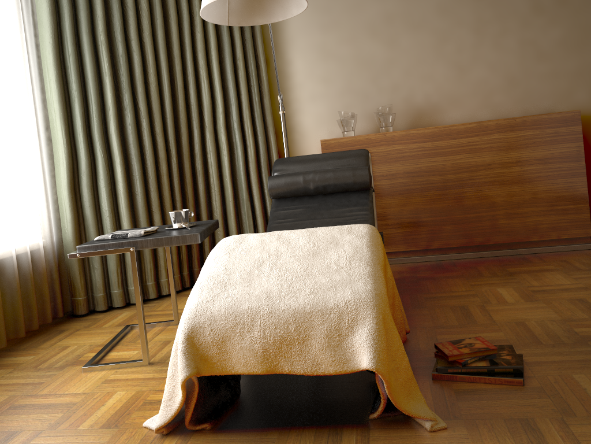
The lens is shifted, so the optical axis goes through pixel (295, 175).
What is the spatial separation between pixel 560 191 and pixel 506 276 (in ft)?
2.69

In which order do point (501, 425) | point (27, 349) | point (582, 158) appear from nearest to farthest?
point (501, 425) → point (27, 349) → point (582, 158)

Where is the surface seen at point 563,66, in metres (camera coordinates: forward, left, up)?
(3.65, -1.92, 0.79)

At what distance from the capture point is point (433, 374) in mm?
1688

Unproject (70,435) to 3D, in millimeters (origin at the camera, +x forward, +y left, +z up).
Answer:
(1586, 699, -804)

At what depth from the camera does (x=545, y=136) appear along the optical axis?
10.8 ft

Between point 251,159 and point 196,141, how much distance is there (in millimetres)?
416

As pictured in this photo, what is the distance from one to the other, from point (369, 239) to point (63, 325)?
202 cm

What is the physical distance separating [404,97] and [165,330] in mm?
2385

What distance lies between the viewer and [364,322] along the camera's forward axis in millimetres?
1404

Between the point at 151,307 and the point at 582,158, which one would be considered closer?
the point at 151,307

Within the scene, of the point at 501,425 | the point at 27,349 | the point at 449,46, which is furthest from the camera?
the point at 449,46

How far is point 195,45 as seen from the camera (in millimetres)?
3504

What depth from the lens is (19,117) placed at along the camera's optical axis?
9.02ft

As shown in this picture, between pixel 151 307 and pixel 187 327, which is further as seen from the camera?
pixel 151 307

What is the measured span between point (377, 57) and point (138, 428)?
3036 millimetres

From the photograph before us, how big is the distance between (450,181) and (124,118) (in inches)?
84.0

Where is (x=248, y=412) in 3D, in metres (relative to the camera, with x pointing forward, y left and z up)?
(1.61, 0.15, -0.74)

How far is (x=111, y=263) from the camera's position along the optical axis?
305cm

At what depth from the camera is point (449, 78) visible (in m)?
3.78

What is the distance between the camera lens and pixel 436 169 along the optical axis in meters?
3.40

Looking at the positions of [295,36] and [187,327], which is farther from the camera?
[295,36]

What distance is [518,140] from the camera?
3.31m
